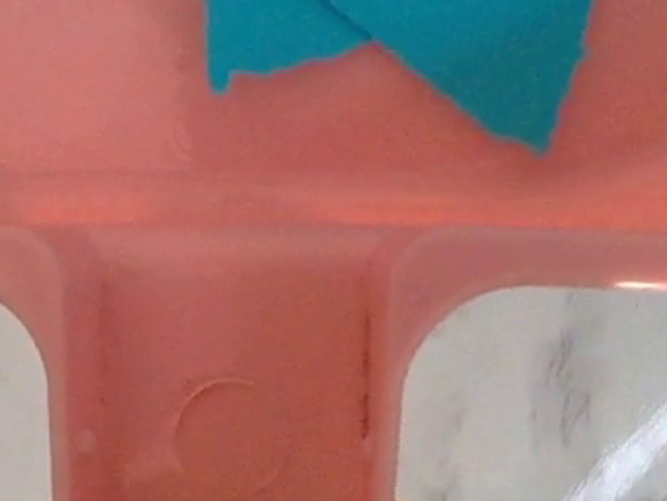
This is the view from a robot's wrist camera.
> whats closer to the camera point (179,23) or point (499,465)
Pretty sure it's point (179,23).
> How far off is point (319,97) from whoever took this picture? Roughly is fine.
About 10cm.
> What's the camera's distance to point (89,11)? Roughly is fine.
Around 9cm.
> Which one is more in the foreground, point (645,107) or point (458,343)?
The closer one is point (645,107).
